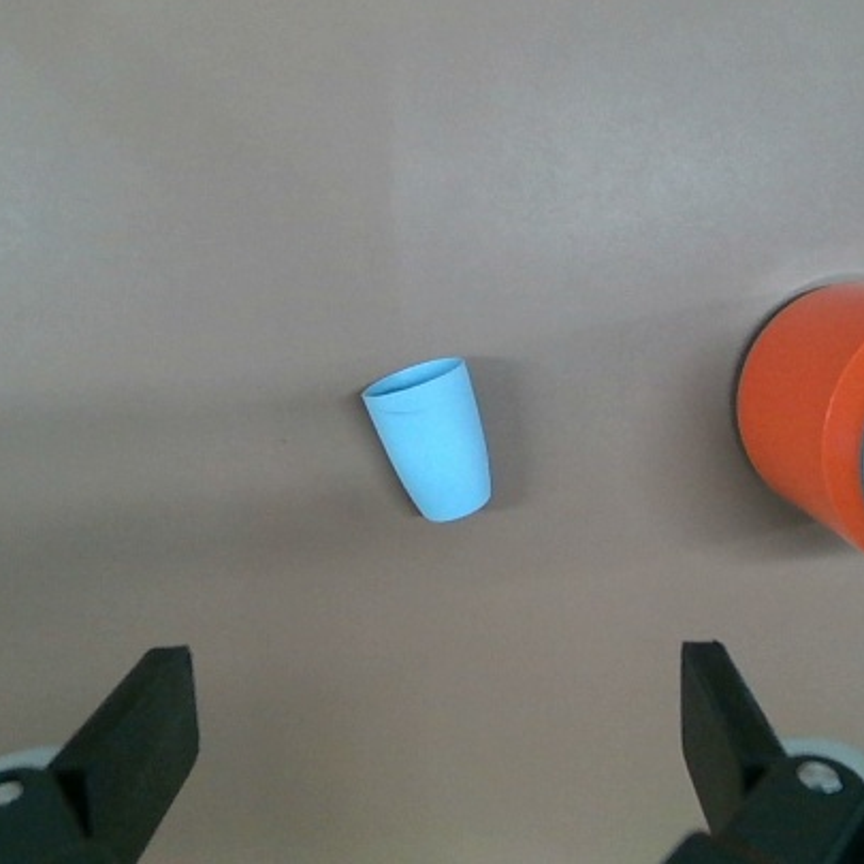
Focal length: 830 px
> So how far away from us is the cup @ <425, 410> in this picture? (in centimeters) Round it.
Approx. 57 centimetres
> Relative to the TCP, is the cup @ <425, 410> off to the right?
No
